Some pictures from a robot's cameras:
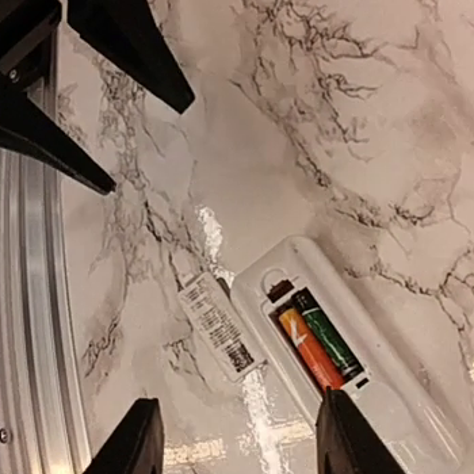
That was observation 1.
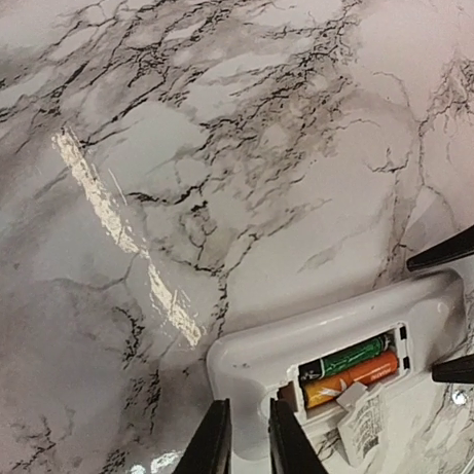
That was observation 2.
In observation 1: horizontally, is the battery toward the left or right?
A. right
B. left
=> A.
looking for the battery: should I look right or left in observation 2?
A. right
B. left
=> A.
